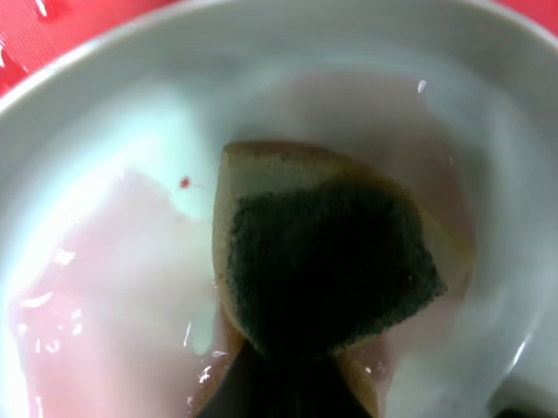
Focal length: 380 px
Q1. the depth at pixel x=166, y=58?
A1. Depth: 76 mm.

Q2. closest to cam between pixel x=277, y=235 and pixel x=430, y=185?
A2. It looks like pixel x=277, y=235 is nearer.

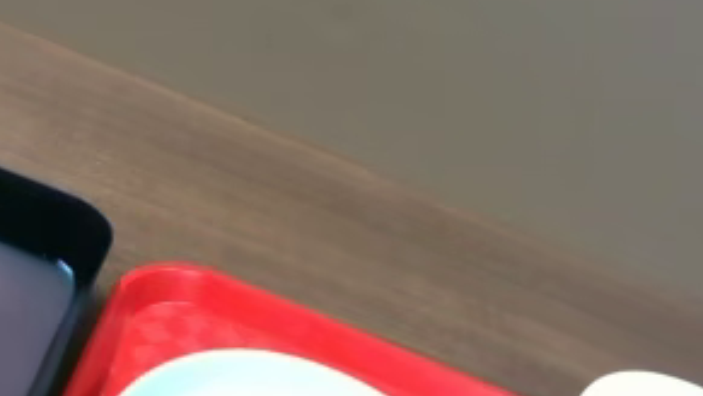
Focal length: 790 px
Q3. the depth at pixel x=472, y=385?
A3. Depth: 419 mm.

Q4. closest to cam between pixel x=293, y=310 and pixel x=392, y=105?
A4. It looks like pixel x=293, y=310 is nearer.

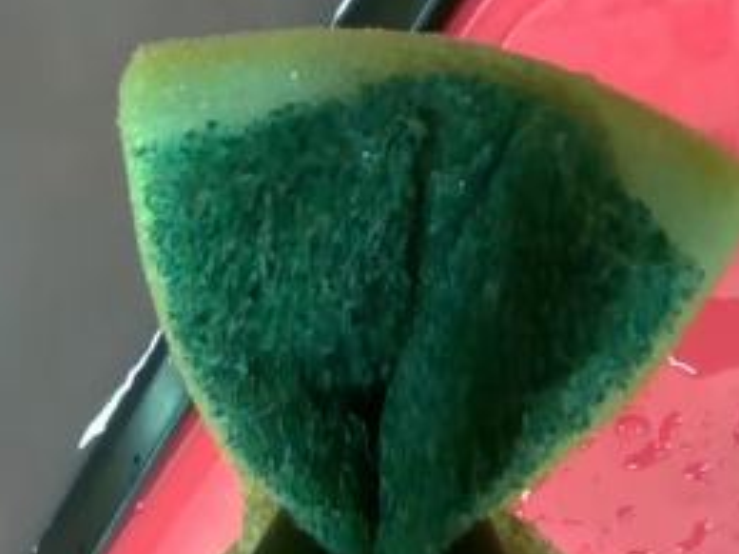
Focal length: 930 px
Q5. the depth at pixel x=7, y=335?
A5. Depth: 191 mm.

Q6. closest to cam between pixel x=443, y=478 and pixel x=483, y=18?
A6. It looks like pixel x=443, y=478 is nearer.

